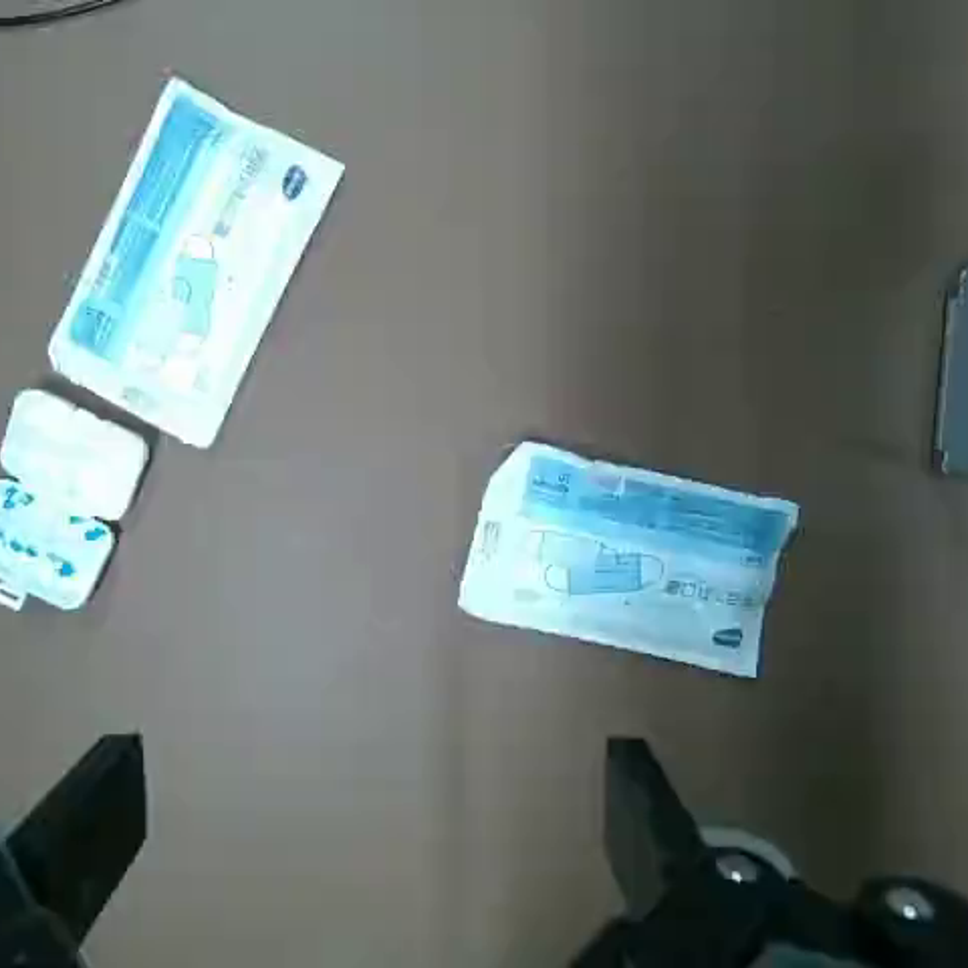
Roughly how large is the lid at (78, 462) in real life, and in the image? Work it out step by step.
True span ~ 11.4 cm
Edges: (6, 429), (136, 489)
Apparent span = sqrt((136 - 6)**2 + (489 - 429)**2) = 143 px
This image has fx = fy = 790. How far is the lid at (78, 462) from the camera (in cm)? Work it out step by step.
Distance = focal length * true span / apparent span = 790 * 11.4 / 143 = 63.0 cm
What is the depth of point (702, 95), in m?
0.581
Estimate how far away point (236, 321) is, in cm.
60.8
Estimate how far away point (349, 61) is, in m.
0.588
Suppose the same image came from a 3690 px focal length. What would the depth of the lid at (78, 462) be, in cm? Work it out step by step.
Distance = focal length * true span / apparent span = 3690 * 11.4 / 143 = 294.2 cm
